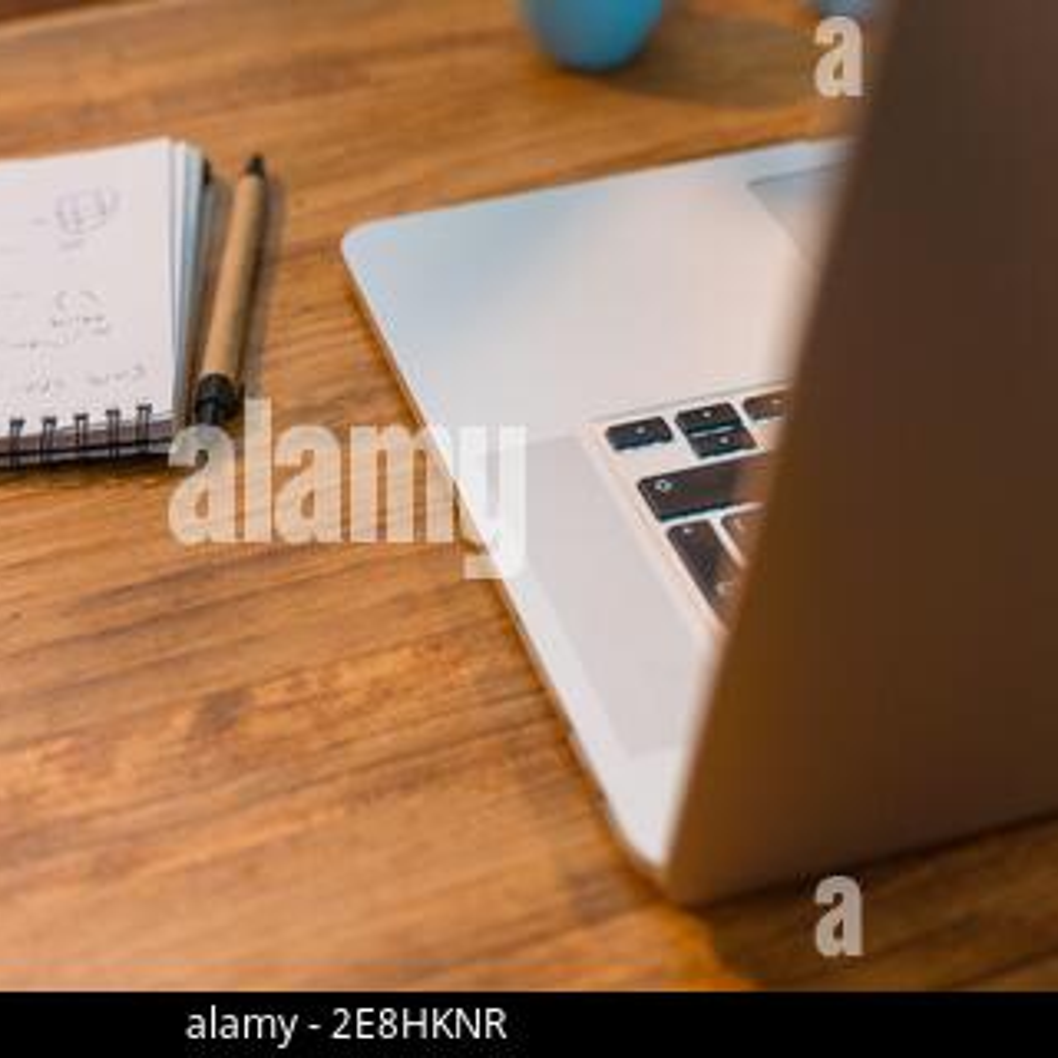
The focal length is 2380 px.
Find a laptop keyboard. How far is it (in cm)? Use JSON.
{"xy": [702, 481], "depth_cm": 69.1}
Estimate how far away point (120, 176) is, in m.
0.843
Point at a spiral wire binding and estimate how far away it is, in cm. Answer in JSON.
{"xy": [14, 444], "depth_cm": 74.0}
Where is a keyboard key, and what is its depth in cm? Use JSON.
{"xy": [702, 487], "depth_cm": 68.9}
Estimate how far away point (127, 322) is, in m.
0.776
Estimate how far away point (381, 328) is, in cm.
77.6
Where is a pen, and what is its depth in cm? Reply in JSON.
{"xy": [233, 302], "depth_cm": 78.7}
